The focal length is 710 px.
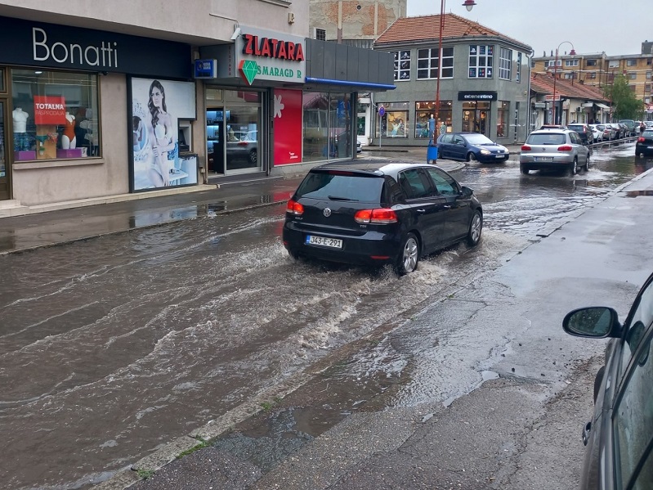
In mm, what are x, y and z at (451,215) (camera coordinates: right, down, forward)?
(1922, -452, 10985)

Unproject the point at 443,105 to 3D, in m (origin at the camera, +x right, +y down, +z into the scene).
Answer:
(8.06, -9.64, 49.29)

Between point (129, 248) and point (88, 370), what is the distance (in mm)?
5746

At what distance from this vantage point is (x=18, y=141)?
49.6 ft

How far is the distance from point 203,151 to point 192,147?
47 centimetres

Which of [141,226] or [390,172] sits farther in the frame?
[141,226]

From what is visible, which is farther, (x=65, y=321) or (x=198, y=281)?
(x=198, y=281)

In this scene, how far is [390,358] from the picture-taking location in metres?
6.54

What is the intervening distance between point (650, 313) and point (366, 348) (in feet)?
13.6

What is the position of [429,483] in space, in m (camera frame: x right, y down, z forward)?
(0.61, 1.41, 4.22)

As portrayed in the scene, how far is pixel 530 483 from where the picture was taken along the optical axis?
167 inches

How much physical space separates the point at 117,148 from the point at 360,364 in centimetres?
1293

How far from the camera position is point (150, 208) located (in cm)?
1626

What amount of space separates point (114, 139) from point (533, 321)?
1277cm

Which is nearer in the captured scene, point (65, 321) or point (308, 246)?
point (65, 321)

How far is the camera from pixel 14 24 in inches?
567

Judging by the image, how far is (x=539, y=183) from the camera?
927 inches

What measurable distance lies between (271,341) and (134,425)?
2139 mm

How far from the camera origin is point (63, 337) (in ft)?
23.7

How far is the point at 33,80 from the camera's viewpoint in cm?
1526

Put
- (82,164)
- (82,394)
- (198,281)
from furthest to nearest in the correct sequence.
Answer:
(82,164), (198,281), (82,394)

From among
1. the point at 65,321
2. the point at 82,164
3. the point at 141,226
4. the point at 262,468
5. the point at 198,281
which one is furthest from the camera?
the point at 82,164

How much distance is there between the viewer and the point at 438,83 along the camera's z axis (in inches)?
1575
